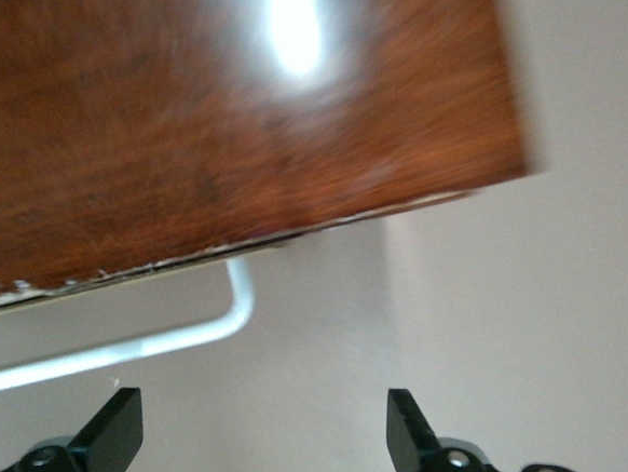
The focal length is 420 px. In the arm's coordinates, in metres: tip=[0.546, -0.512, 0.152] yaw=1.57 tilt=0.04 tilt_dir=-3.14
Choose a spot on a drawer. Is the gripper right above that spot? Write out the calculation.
Drawer: at (213, 120)
Going straight down, the gripper lands at: (277, 323)
Gap right in the picture ≈ -0.008 m
Gap up in the picture ≈ 0.099 m
Picture right, in the arm's axes = (cos(yaw), sin(yaw)) = (cos(1.57), sin(1.57)) = (0.001, 1.000)
Picture up, in the arm's axes = (-sin(yaw), cos(yaw)) = (-1.000, 0.001)
Move = gap right * picture right + gap up * picture up = -0.008 * (0.001, 1.000) + 0.099 * (-1.000, 0.001) = (-0.099, -0.008) m
Goal = tip + move = (0.546, -0.512) + (-0.099, -0.008) = (0.447, -0.520) m
Distance to move = sqrt((-0.099)^2 + (-0.008)^2) = 0.099 m
Lined up (within 0.02 m)? 0.099 >= 0.02, so no
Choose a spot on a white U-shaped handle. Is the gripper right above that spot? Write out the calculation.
White U-shaped handle: at (158, 339)
Going straight down, the gripper lands at: (277, 323)
Gap right in the picture ≈ -0.095 m
Gap up in the picture ≈ -0.012 m
Picture right, in the arm's axes = (cos(yaw), sin(yaw)) = (cos(1.57), sin(1.57)) = (0.001, 1.000)
Picture up, in the arm's axes = (-sin(yaw), cos(yaw)) = (-1.000, 0.001)
Move = gap right * picture right + gap up * picture up = -0.095 * (0.001, 1.000) + (-0.012) * (-1.000, 0.001) = (0.012, -0.095) m
Goal = tip + move = (0.546, -0.512) + (0.012, -0.095) = (0.558, -0.607) m
Distance to move = sqrt(0.012^2 + (-0.095)^2) = 0.096 m
Lined up (within 0.02 m)? 0.096 >= 0.02, so no
